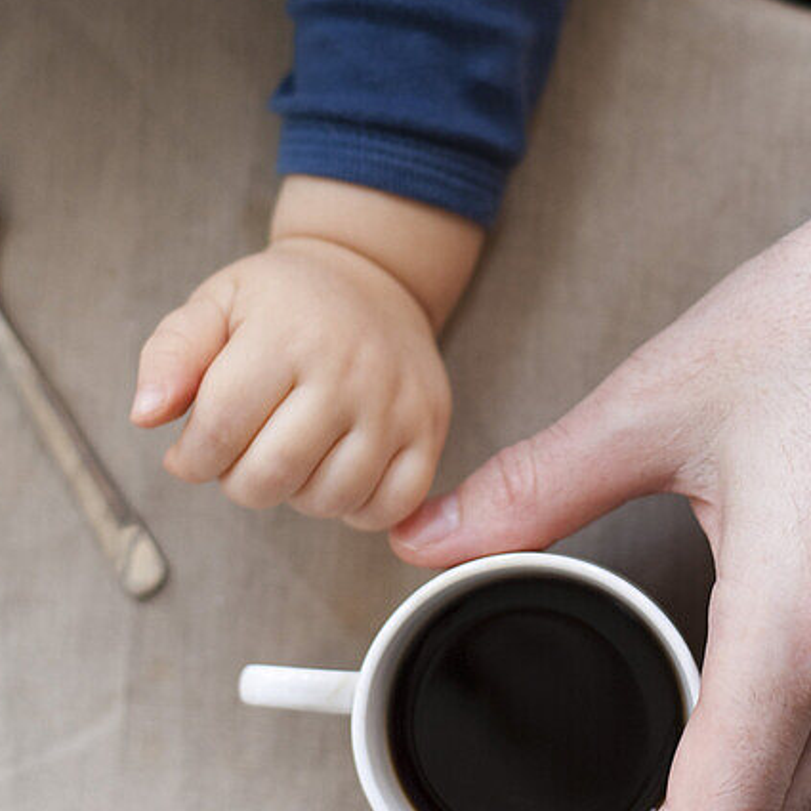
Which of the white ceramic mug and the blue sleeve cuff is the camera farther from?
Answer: blue sleeve cuff
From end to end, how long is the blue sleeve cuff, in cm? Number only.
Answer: 6
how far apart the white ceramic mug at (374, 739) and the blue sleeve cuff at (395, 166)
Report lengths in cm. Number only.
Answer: 14
